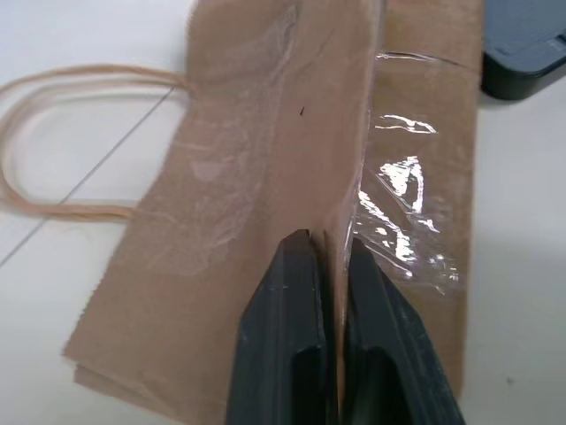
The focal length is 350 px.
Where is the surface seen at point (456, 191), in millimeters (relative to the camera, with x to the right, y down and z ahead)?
(59, -8, 118)

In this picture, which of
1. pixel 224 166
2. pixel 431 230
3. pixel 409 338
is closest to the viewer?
pixel 409 338

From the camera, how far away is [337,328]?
6.6 centimetres

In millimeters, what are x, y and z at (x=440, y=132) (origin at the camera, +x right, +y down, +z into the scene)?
(58, -30, 127)

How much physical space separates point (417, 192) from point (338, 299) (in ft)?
0.20

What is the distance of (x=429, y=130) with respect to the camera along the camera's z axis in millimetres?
126

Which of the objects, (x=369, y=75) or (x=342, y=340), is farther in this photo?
(x=369, y=75)

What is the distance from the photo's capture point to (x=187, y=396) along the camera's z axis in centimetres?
9.4

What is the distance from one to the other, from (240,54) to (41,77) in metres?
0.13

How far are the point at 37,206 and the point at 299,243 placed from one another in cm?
14.5

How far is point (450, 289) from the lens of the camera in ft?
0.34

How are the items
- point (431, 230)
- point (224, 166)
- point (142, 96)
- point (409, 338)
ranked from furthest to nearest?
1. point (142, 96)
2. point (224, 166)
3. point (431, 230)
4. point (409, 338)

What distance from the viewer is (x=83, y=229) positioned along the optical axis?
14.5cm

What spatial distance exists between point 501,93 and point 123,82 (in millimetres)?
187

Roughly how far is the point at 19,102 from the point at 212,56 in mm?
117

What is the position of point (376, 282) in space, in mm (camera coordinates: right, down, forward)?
(18, 13, 68)

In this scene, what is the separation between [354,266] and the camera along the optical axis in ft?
0.23

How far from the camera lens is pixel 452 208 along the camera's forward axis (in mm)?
114

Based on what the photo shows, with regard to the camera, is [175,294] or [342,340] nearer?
[342,340]

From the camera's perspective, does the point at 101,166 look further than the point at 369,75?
Yes

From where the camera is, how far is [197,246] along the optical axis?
121 mm

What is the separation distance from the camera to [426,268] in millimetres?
105
